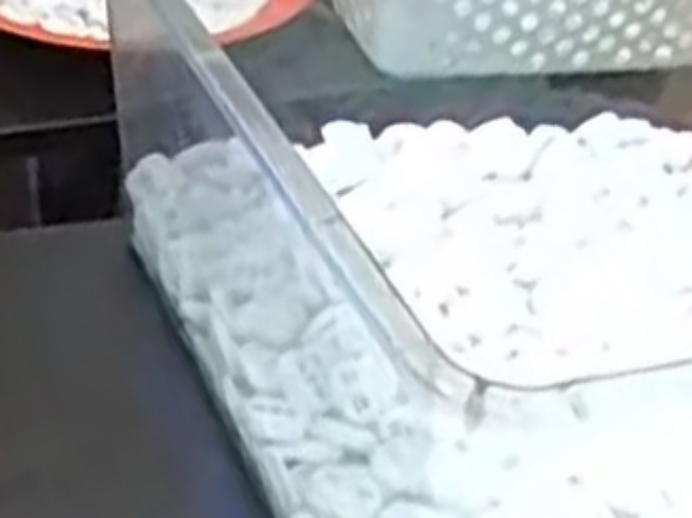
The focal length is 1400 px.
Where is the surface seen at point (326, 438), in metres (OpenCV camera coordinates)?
(-0.006, 0.055, 0.443)

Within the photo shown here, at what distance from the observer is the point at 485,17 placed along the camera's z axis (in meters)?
0.663

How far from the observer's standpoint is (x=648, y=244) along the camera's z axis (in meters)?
0.565

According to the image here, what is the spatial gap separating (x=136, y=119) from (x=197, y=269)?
91 millimetres

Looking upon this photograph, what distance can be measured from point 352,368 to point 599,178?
0.176 m

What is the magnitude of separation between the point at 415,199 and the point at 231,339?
11.7 cm

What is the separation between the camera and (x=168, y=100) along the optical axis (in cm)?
55.3

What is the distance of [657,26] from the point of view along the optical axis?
700 millimetres

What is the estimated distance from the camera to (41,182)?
763 mm

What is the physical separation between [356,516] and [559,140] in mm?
241

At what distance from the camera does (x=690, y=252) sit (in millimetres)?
569

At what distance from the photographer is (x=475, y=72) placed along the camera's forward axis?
26.86 inches

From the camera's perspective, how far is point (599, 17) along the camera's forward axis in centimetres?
68.6

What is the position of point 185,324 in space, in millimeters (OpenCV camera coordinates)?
(-54, 22, 471)

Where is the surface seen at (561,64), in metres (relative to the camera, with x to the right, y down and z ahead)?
(0.104, -0.095, 0.699)

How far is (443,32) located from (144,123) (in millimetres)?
174

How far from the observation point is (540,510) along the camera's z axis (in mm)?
431

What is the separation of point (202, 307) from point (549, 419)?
116mm
